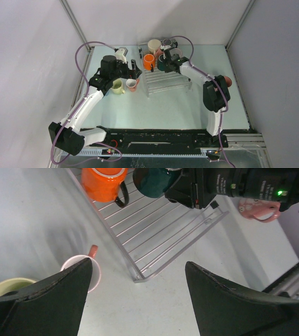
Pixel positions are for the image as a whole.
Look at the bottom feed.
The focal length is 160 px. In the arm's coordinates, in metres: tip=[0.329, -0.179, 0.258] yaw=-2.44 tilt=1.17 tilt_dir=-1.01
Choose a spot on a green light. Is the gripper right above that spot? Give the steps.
Green light: at (279, 192)
Going straight down, the gripper lands at: (105, 280)
Error right in the image ≈ 0.175 m
Error up in the image ≈ 0.092 m
Image right, in the arm's axes = (cos(yaw), sin(yaw)) = (cos(-2.44), sin(-2.44)) = (-0.764, -0.645)
Image up, in the arm's axes = (-sin(yaw), cos(yaw)) = (0.645, -0.764)
Move = error right × image right + error up × image up = 0.175 × (-0.764, -0.645) + 0.092 × (0.645, -0.764) = (-0.074, -0.183) m
New position = tip + move = (0.329, -0.179) + (-0.074, -0.183) = (0.255, -0.362) m
Length of the move = √((-0.074)² + (-0.183)²) = 0.197 m
Lined up (within 0.02 m)? 0.197 ≥ 0.02, so no
